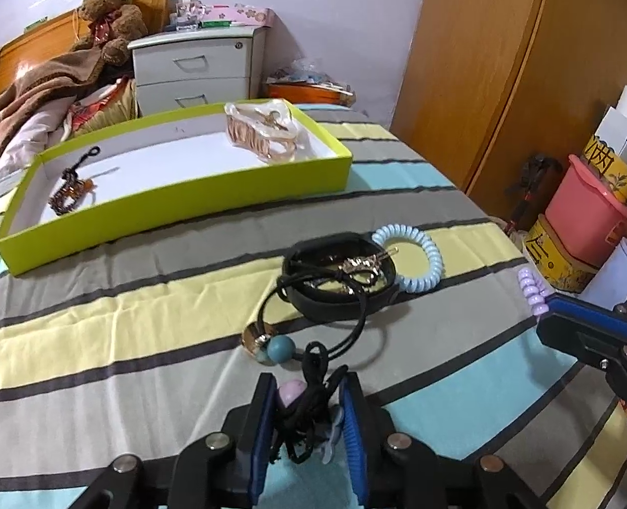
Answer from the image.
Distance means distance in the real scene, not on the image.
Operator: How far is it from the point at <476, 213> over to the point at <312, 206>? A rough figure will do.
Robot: 16 cm.
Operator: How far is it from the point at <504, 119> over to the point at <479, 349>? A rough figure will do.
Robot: 66 cm.
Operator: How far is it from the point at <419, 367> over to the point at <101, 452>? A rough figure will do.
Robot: 16 cm.
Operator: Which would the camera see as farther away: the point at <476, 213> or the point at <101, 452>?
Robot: The point at <476, 213>.
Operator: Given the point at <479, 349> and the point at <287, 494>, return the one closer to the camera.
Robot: The point at <287, 494>.
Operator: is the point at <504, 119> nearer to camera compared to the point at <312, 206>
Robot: No.
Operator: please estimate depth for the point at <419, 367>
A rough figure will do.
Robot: 15 cm.
